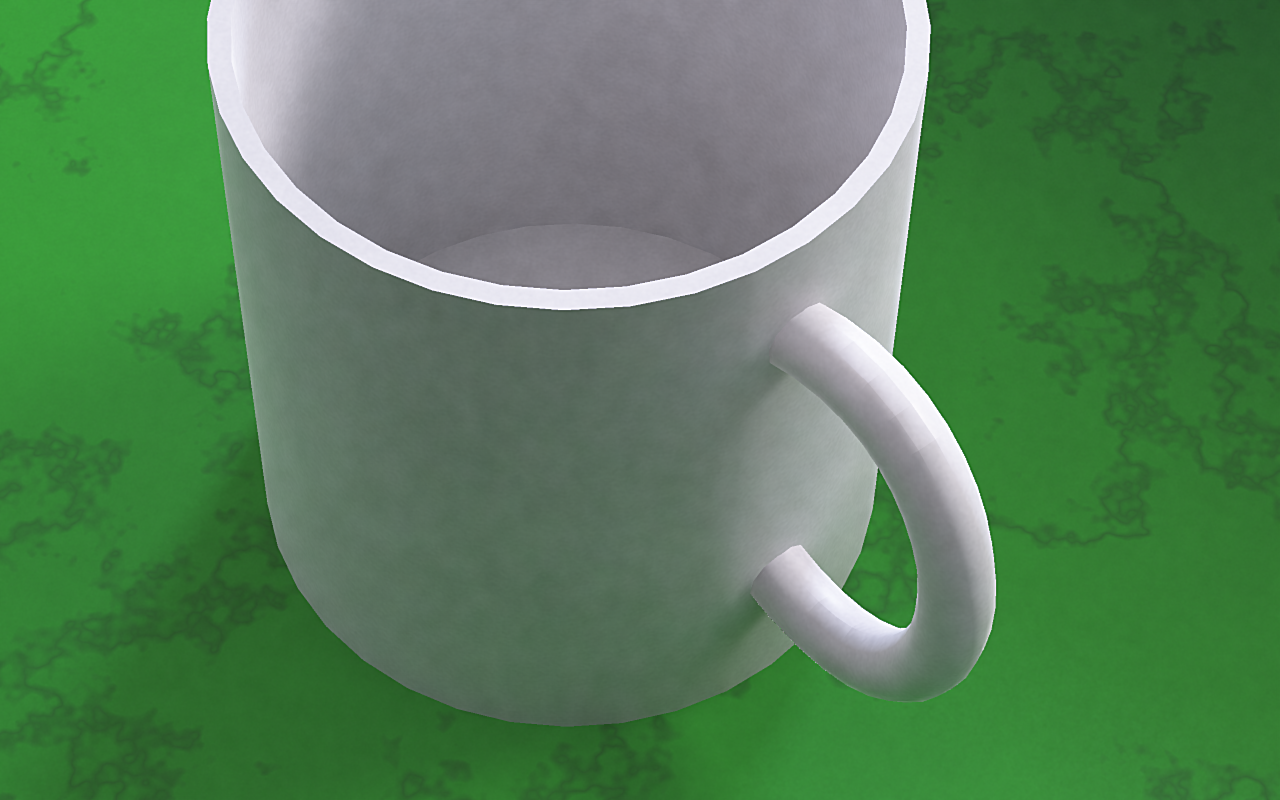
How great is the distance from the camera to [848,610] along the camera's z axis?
0.454 m

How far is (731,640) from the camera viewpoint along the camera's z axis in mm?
468

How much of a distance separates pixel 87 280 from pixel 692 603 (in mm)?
123

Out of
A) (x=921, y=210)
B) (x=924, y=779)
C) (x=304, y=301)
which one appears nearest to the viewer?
(x=304, y=301)

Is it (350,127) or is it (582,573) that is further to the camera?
(350,127)

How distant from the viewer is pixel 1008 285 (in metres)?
0.523

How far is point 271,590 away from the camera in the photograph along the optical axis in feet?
1.601

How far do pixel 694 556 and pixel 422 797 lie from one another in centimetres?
5.6

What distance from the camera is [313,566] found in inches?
18.67

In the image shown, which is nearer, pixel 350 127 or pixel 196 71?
pixel 350 127

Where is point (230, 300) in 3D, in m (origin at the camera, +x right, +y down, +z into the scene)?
(-0.064, -0.015, 0.519)

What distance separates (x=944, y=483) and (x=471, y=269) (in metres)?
0.133

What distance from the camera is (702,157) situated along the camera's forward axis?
0.503m

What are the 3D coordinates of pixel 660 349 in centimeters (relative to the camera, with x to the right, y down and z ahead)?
(0.2, -0.6, 40.5)

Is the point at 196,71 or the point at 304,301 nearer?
the point at 304,301

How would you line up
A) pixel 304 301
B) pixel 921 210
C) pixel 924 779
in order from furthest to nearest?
pixel 921 210, pixel 924 779, pixel 304 301

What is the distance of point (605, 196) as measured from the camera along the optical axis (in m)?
0.518

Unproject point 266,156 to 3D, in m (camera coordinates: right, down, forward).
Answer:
(-0.046, -0.030, 0.409)

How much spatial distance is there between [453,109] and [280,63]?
47 mm

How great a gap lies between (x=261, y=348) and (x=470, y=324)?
5.3 cm

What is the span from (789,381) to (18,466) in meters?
0.136

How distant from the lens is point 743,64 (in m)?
0.481

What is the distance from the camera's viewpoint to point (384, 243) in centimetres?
51.0
